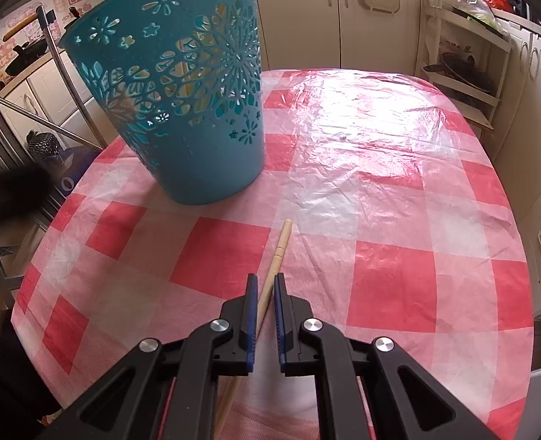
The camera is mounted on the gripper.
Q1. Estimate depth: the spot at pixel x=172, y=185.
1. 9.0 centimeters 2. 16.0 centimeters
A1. 2

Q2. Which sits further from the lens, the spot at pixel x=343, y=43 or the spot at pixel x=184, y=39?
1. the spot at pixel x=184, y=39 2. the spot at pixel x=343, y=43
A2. 2

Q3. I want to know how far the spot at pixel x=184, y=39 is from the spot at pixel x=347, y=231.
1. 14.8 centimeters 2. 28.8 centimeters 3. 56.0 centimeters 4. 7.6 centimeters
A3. 1

